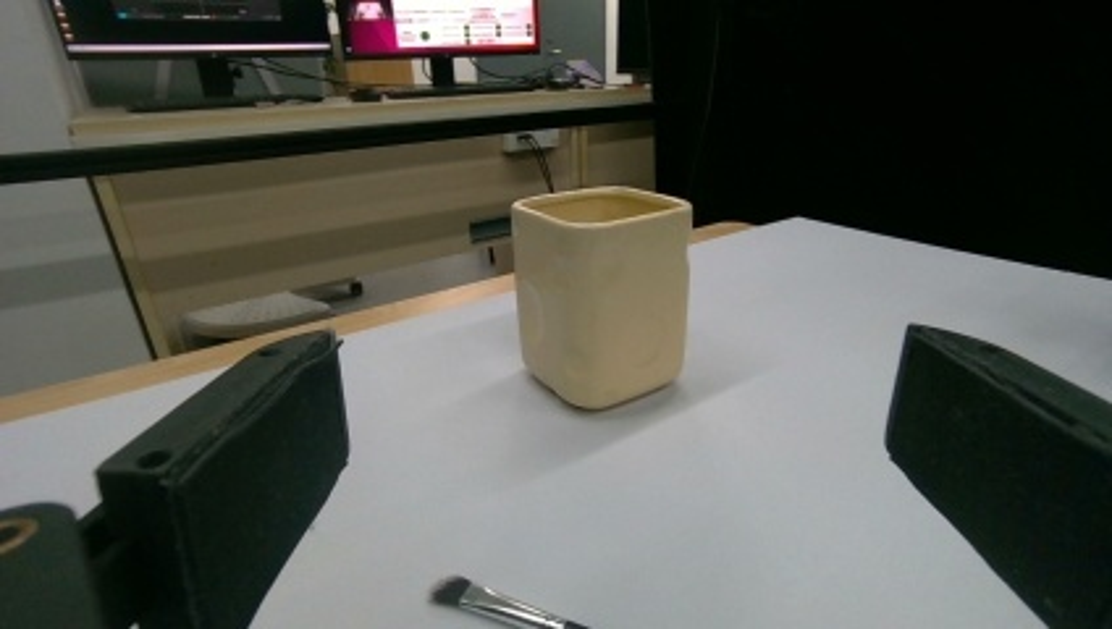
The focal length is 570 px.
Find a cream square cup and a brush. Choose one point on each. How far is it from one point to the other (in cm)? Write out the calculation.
Cream square cup: pixel (599, 237), depth: about 27.6 cm
Brush: pixel (457, 593), depth: about 21.1 cm
Gap across the image: about 15.3 cm
Depth gap = 27.6 - 21.1 = 6.5 cm
Total distance = sqrt(gap across the image^2 + depth gap^2) = sqrt(15.3^2 + 6.5^2) = 16.6 cm
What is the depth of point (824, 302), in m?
0.454
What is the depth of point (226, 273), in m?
1.321
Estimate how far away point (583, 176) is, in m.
1.734
